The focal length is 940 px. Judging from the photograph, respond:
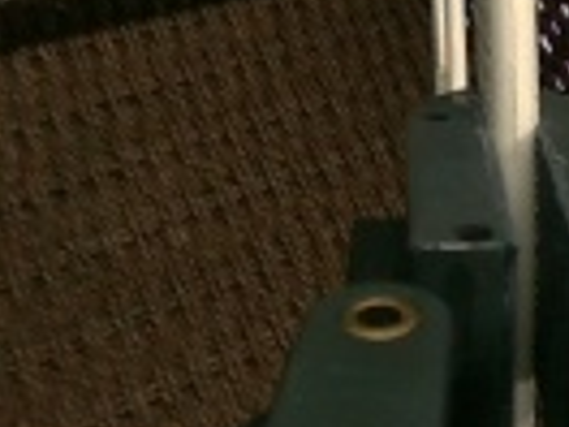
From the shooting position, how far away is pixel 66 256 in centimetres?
33.0

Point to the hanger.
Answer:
[502,19]

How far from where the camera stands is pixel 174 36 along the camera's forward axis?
0.372 metres

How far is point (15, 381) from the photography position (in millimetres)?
312

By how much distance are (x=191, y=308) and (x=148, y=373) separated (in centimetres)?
2.5

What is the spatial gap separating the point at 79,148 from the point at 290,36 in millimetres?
94

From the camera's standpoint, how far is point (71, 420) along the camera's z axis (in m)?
0.308

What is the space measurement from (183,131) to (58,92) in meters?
0.047

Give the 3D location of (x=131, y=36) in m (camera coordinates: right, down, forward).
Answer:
(-0.058, -0.069, 0.370)

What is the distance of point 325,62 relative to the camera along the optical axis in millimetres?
375

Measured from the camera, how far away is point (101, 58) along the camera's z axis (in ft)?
1.197

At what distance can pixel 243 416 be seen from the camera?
31.3 cm

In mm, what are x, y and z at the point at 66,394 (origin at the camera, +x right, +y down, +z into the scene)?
(-65, 55, 312)

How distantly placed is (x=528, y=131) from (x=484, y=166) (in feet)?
0.035

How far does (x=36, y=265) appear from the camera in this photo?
0.328 m
